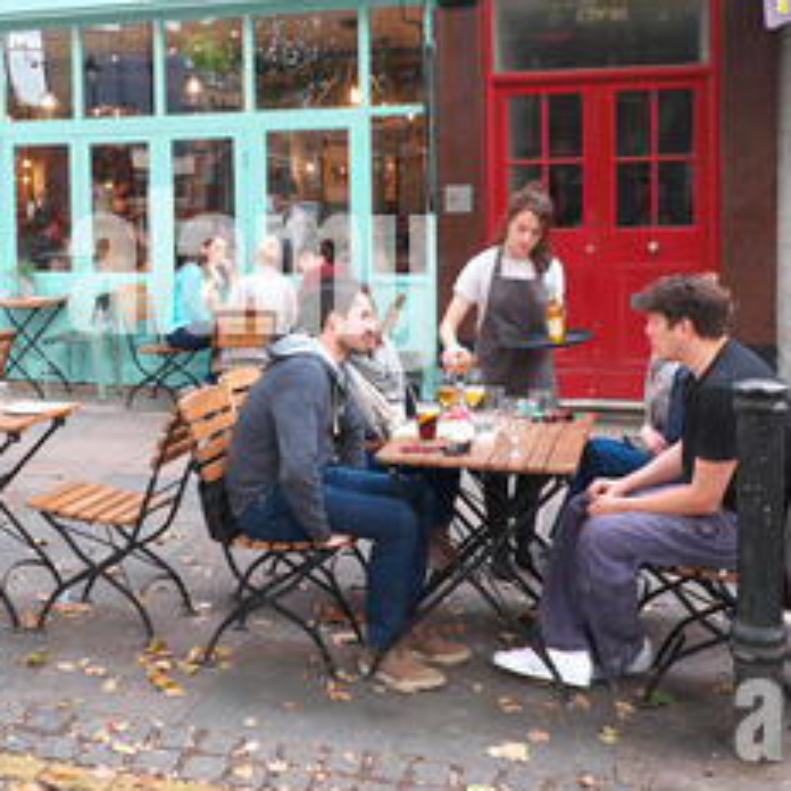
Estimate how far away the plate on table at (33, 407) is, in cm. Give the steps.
Edges: (2, 404), (66, 403)
Actual span ≈ 32.2 cm
Apparent span = √((66 − 2)² + (404 − 403)²) = 64 px
Focal length ≈ 1170 px
Depth = focal length × actual span / apparent span = 1170 × 32.2 / 64 = 588.7 cm
